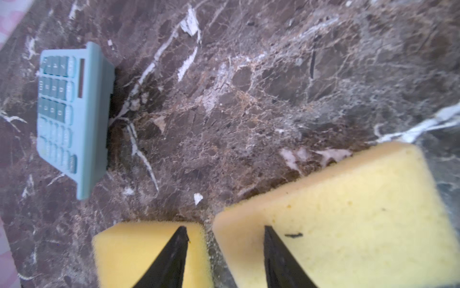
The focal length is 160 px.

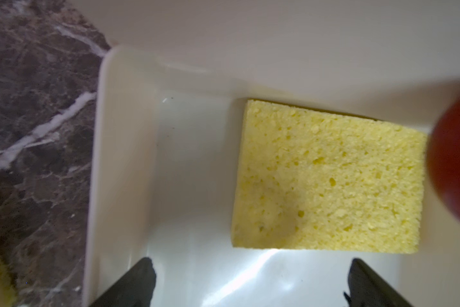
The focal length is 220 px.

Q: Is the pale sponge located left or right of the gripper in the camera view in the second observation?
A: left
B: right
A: B
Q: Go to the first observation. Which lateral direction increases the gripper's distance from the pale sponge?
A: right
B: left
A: A
